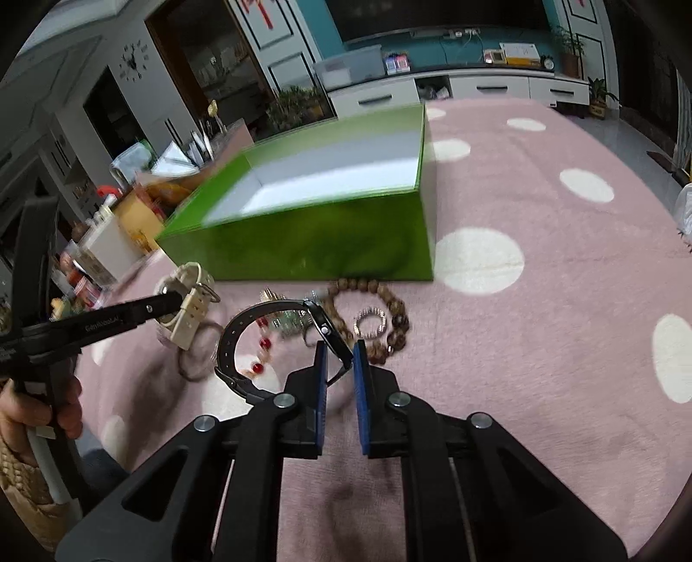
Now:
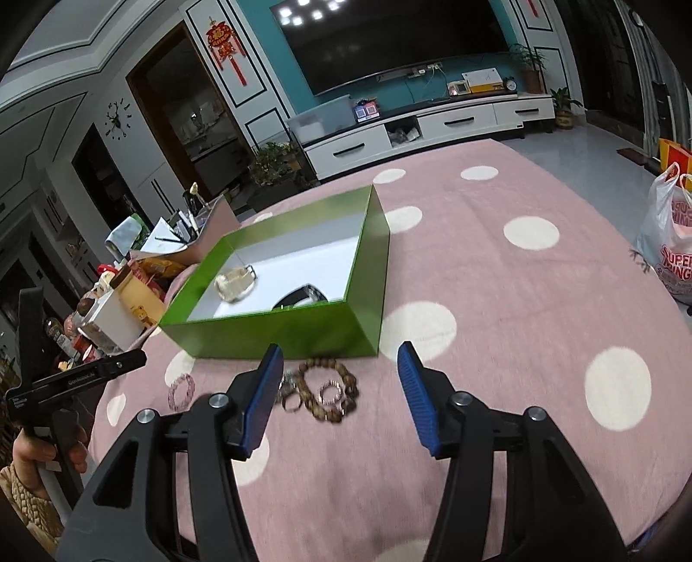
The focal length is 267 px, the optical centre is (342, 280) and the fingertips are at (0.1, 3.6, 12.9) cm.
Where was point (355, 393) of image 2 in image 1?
[407, 324]
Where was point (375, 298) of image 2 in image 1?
[431, 212]
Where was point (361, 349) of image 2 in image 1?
[411, 271]
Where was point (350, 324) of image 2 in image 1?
[402, 239]
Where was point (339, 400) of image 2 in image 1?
[384, 333]
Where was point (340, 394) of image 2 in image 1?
[384, 325]
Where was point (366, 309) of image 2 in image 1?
[427, 218]
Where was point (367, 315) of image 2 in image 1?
[426, 228]
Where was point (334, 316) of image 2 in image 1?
[383, 227]
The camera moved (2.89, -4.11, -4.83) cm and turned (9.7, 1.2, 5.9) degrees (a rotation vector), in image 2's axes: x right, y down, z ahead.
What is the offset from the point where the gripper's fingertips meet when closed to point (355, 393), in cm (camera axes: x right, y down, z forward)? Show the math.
Match in image 1: (407, 324)
Lens distortion: small
Corrected for the turn = (407, 324) rotated by (-9.7, -1.2, -5.9) degrees = (410, 365)
Parallax in x = 410 − 355 = 55 px
Pixels from centre = 410 − 342 = 68 px
Depth = (focal length × move right − pixels from centre × move ahead) ÷ parallax = (267 × 2.89 − 68 × (-4.83)) ÷ 55 = (771.63 − (-328.44)) ÷ 55 = 1100.07 ÷ 55 = 20.0 cm
Right of the camera ≈ 1.1 cm
Down from the camera ≈ 9.0 cm
Offset = (right, down, depth) − fingertips = (1.1, 9.0, 20.0) − (0.1, 3.6, 12.9) = (1.0, 5.4, 7.1) cm
Would closing now pinch that exact spot? no
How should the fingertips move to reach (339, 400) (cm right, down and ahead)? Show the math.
Match in image 1: (384, 333)
Lens distortion: small
Corrected for the turn = (384, 333) rotated by (-9.7, -1.2, -5.9) degrees = (388, 377)
Parallax in x = 388 − 339 = 49 px
Pixels from centre = 388 − 342 = 46 px
Depth = (focal length × move right − pixels from centre × move ahead) ÷ parallax = (267 × 2.89 − 46 × (-4.83)) ÷ 49 = (771.63 − (-222.18)) ÷ 49 = 993.81 ÷ 49 = 20.3 cm
Right of the camera ≈ -0.2 cm
Down from the camera ≈ 9.8 cm
Offset = (right, down, depth) − fingertips = (-0.2, 9.8, 20.3) − (0.1, 3.6, 12.9) = (-0.3, 6.2, 7.4) cm
Would closing now pinch that exact spot? no
